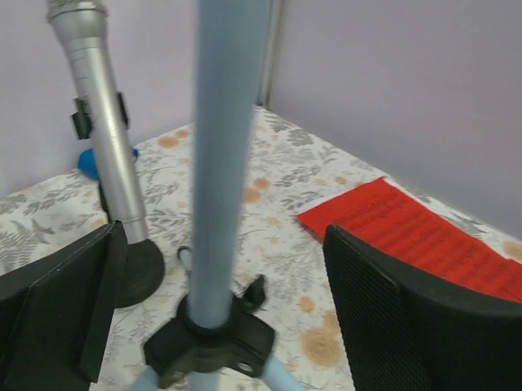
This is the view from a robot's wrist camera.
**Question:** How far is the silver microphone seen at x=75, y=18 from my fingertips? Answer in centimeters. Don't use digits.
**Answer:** Twenty-five centimetres.

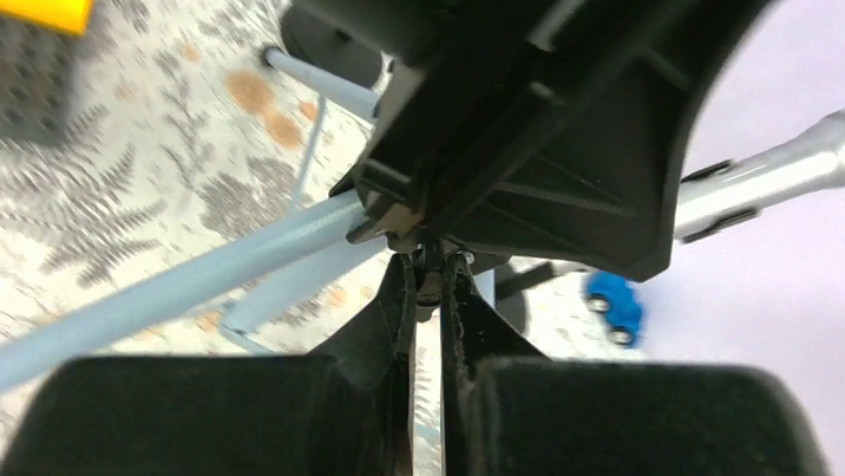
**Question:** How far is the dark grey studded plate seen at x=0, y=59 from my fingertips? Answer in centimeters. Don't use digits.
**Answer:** Thirty centimetres.

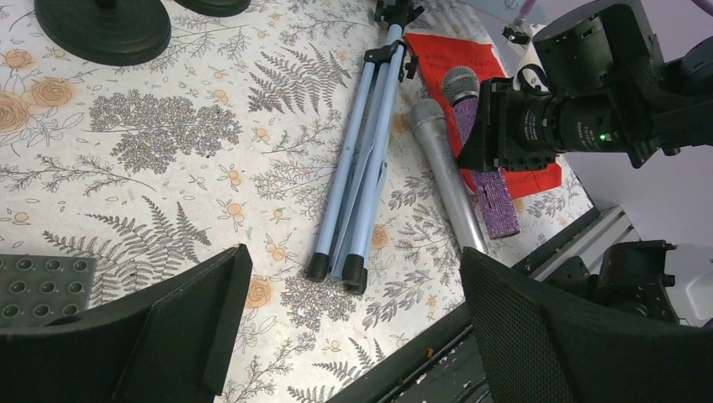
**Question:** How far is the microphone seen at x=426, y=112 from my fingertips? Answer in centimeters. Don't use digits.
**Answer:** Thirty-six centimetres.

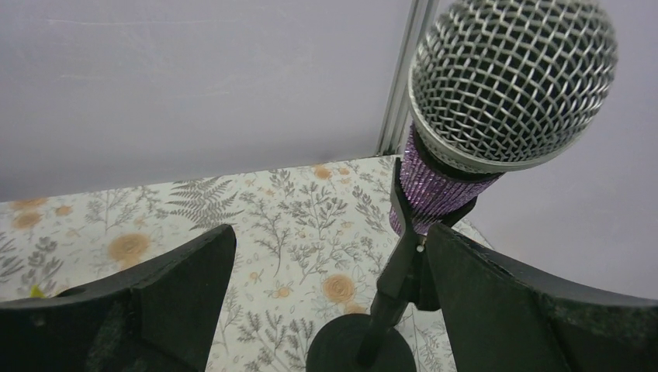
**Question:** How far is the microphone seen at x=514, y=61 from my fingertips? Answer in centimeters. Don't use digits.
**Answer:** Ten centimetres.

